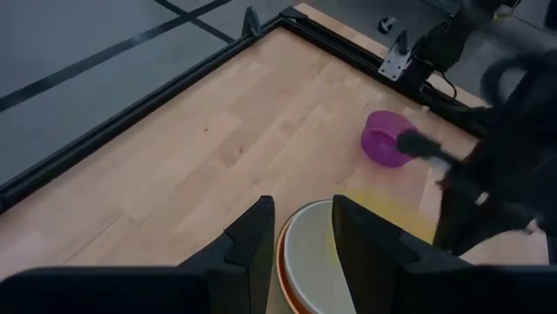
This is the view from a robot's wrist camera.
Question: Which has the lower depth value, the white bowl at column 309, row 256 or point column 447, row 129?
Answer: The white bowl at column 309, row 256 is nearer.

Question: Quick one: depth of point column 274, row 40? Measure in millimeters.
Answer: The camera is 687 mm from point column 274, row 40.

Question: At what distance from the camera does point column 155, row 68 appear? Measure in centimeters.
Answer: Close to 146.7 cm.

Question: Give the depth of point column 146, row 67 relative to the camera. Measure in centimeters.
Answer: 145.3 cm, roughly.

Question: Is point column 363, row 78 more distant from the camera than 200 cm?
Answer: No.

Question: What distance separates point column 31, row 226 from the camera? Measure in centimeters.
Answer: Around 32.9 cm.

